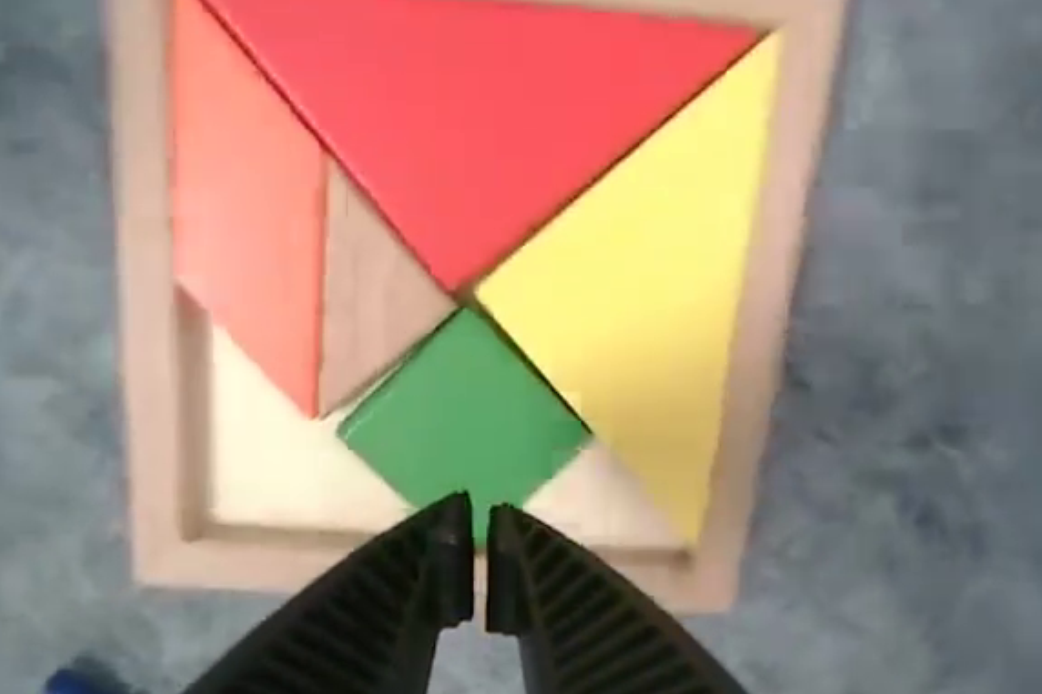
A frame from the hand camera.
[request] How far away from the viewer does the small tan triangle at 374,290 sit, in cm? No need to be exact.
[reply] It's 15 cm away.
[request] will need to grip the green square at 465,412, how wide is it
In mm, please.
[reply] The green square at 465,412: about 36 mm.
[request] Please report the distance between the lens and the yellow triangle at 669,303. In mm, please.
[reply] Roughly 152 mm from the viewpoint.
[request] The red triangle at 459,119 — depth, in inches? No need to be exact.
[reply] That's 6 in.
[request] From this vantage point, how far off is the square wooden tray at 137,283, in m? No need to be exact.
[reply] I'd estimate 0.15 m.
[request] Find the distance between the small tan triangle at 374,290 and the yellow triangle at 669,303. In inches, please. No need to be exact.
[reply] Around 2 in.
